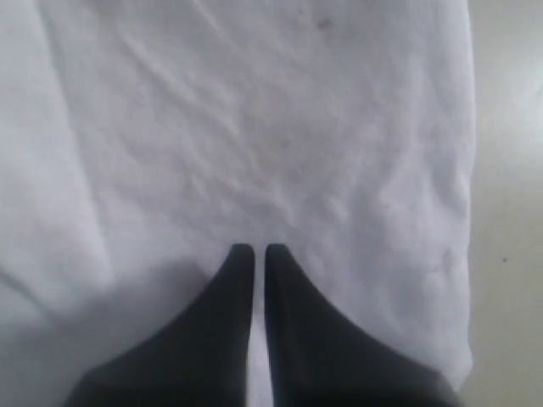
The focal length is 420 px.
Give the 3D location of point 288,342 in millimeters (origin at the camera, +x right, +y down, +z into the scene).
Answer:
(3, 26, 68)

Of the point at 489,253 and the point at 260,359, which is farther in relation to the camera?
the point at 489,253

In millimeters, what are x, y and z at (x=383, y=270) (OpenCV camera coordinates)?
(40, 30, 147)

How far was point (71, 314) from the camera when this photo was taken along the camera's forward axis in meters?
0.110

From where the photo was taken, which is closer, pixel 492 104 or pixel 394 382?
pixel 394 382

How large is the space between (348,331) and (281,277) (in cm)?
2.4

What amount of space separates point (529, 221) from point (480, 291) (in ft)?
0.164

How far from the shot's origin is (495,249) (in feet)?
0.679

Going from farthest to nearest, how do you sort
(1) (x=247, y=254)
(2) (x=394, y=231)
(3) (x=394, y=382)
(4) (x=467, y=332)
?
(4) (x=467, y=332)
(2) (x=394, y=231)
(1) (x=247, y=254)
(3) (x=394, y=382)

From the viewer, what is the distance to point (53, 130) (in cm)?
10.8

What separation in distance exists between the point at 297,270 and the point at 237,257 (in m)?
0.017

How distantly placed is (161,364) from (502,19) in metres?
0.240

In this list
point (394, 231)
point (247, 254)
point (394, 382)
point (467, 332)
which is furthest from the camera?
point (467, 332)

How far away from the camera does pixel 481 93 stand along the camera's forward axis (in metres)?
0.210

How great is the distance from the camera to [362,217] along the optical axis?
14.4 centimetres

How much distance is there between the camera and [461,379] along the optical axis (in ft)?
0.614

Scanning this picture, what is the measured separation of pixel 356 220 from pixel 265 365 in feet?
0.183

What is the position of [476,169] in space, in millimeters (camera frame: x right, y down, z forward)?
(101, -8, 205)

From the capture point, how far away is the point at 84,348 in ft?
0.367

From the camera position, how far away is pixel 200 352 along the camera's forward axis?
0.063 m

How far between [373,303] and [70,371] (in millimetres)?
96

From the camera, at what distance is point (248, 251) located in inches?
4.40

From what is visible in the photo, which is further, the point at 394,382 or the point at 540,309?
the point at 540,309
